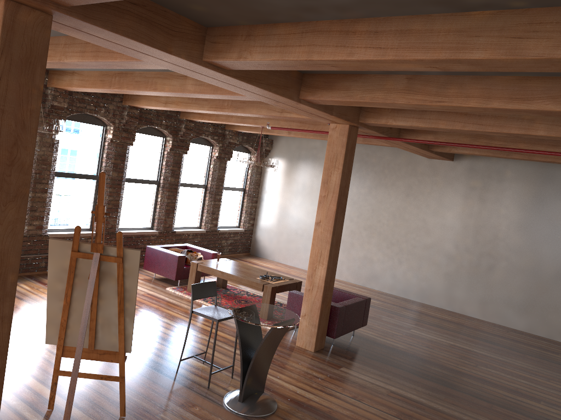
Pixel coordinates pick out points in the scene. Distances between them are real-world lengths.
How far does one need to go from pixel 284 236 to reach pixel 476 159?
501 centimetres

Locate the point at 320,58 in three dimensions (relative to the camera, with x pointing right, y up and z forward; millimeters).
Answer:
(268, 870, 3271)

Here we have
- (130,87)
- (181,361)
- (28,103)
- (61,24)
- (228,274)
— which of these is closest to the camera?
(28,103)

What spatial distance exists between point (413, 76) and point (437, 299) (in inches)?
276

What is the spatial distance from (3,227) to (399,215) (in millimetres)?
8966

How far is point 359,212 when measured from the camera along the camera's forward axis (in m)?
11.3

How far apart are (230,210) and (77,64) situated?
7.60m

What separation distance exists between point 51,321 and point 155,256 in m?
4.91

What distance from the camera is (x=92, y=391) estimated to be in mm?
4615

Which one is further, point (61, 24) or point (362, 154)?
point (362, 154)

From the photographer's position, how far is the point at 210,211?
11553 mm

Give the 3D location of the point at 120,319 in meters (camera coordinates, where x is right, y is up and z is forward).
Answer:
(-1.31, -1.07, 3.96)

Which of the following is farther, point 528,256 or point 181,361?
point 528,256

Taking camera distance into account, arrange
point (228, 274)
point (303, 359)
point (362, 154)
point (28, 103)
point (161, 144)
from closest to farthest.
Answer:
1. point (28, 103)
2. point (303, 359)
3. point (228, 274)
4. point (161, 144)
5. point (362, 154)

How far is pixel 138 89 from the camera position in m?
6.56

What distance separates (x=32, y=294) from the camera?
281 inches

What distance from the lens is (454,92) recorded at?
4.20 metres

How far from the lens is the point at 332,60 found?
325 centimetres

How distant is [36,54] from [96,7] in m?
0.48

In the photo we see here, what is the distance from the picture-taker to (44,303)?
681cm

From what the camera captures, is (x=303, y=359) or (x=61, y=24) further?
(x=303, y=359)

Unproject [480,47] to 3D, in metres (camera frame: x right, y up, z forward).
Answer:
(1.11, 0.78, 2.69)

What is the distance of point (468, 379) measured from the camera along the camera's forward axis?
6359 mm
